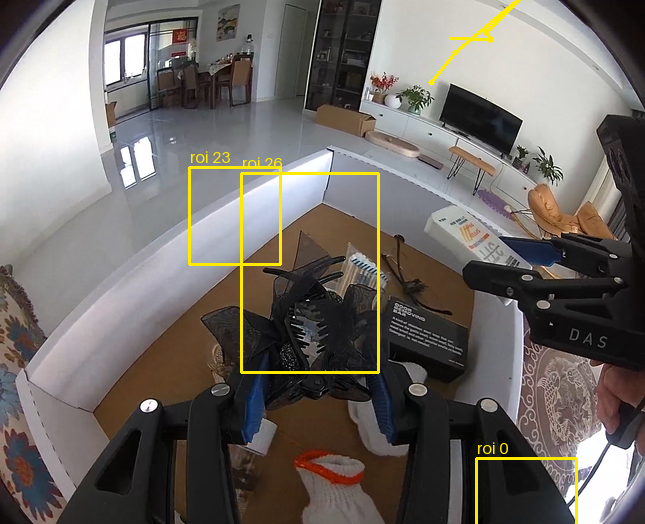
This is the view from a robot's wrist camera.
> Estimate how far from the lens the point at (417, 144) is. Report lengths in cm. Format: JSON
{"estimate_cm": 228}
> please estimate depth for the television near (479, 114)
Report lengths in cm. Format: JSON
{"estimate_cm": 175}
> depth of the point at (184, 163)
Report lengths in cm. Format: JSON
{"estimate_cm": 167}
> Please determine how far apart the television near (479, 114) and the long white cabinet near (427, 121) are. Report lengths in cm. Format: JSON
{"estimate_cm": 62}
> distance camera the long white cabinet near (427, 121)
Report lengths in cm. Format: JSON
{"estimate_cm": 209}
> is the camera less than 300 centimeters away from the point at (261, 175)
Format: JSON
{"estimate": true}
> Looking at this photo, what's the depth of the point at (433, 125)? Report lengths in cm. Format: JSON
{"estimate_cm": 205}
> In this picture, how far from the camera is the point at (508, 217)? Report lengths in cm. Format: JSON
{"estimate_cm": 163}
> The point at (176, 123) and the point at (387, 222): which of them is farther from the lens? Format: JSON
{"estimate": "point at (176, 123)"}
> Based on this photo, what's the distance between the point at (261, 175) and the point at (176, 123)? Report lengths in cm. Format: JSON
{"estimate_cm": 221}
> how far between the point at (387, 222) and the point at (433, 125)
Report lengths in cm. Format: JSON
{"estimate_cm": 257}
